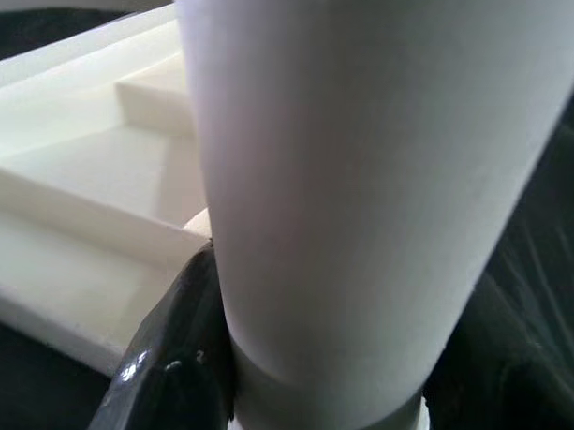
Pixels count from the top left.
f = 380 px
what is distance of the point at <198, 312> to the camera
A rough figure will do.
61 mm

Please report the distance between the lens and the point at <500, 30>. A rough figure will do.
41 mm

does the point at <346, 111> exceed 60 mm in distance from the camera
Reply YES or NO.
NO

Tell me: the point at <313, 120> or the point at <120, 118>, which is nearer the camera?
The point at <313, 120>

